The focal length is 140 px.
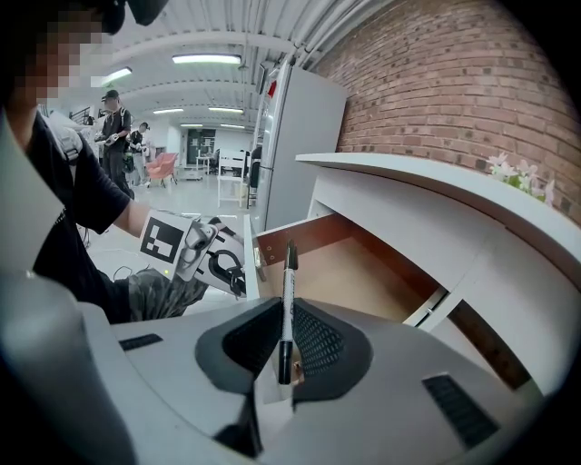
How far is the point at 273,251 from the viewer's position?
328 mm

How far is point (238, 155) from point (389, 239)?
221.7cm

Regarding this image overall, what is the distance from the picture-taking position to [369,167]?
0.132 meters

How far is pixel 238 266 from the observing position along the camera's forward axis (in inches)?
8.54

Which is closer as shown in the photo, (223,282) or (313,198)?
(223,282)

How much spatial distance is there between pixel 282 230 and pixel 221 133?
18.824 feet

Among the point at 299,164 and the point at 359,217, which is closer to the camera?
the point at 359,217

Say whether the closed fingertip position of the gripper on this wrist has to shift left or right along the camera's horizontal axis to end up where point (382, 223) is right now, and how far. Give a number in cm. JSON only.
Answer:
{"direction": "right", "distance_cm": 13.2}

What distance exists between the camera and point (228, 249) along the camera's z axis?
0.689 ft

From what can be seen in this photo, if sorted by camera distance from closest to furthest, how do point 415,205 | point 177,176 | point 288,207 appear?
point 415,205, point 288,207, point 177,176

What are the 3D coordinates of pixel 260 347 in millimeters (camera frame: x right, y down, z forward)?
(-20, 82, 78)

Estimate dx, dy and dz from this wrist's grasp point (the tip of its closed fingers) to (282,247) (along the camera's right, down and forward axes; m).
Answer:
(-0.009, -0.013, 0.223)

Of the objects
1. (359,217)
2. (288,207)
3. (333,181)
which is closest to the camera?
(359,217)

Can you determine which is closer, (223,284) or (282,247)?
(223,284)

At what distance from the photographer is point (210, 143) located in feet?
13.531

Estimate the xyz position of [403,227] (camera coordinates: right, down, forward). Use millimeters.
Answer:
(136, -4, 136)

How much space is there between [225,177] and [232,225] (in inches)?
39.24

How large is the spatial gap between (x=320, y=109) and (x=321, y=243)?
3.685ft

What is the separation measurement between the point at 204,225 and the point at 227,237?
0.131ft

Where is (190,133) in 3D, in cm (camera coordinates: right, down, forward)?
(-363.5, -358.3, 373.7)

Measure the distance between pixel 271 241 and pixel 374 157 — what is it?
255mm

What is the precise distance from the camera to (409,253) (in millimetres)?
128

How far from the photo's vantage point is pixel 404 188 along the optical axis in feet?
0.431

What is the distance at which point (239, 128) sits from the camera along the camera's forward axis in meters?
4.184

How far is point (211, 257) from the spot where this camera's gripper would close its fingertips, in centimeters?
15.2

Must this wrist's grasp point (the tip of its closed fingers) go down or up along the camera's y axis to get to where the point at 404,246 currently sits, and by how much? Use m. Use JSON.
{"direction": "up", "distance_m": 0.034}

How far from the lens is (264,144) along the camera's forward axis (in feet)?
3.745
